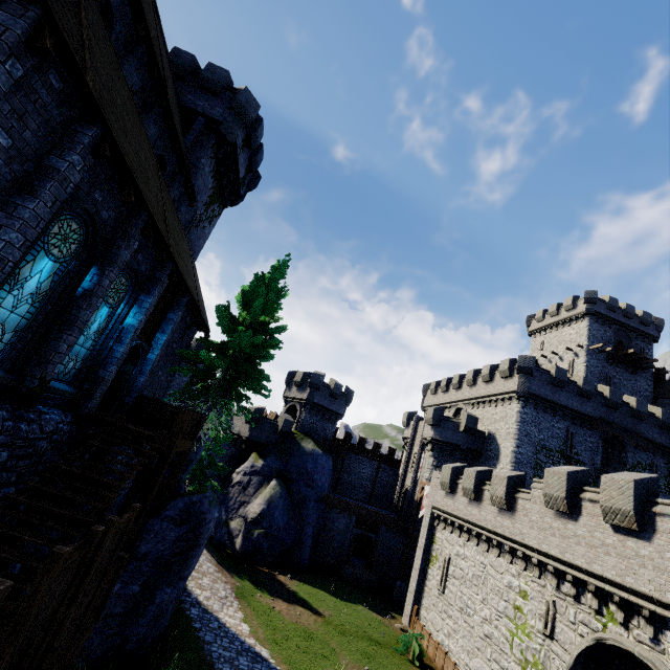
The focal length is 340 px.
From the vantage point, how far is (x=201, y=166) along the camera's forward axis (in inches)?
774

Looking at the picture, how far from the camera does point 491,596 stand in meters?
18.5

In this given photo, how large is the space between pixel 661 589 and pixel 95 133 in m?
20.9

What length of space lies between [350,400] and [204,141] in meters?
29.9

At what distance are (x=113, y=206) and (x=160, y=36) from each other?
43.9ft

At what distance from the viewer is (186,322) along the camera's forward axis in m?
17.8

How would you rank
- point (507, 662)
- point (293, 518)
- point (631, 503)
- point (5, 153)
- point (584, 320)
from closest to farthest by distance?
point (5, 153) → point (631, 503) → point (507, 662) → point (293, 518) → point (584, 320)

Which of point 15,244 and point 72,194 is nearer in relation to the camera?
point 15,244

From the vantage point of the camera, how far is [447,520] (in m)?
24.7

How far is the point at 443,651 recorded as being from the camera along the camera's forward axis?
20.1 m

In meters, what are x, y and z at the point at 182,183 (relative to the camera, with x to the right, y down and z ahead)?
(-8.03, -7.97, 17.66)

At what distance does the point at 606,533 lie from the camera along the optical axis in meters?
13.6

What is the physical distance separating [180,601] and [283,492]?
12.9 m

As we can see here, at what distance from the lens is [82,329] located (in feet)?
28.9

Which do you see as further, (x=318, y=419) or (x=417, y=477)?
(x=318, y=419)

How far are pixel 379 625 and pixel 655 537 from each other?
60.3 ft

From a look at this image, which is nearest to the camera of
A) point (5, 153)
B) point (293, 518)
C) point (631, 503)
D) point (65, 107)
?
point (5, 153)

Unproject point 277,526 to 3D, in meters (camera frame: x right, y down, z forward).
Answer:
(-4.80, 16.07, 28.17)

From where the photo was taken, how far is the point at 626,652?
469 inches

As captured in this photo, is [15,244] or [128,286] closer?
[15,244]

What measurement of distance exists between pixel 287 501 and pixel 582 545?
2231 cm

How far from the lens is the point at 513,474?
19422 mm

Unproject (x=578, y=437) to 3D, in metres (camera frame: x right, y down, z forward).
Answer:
(22.53, 9.45, 31.02)
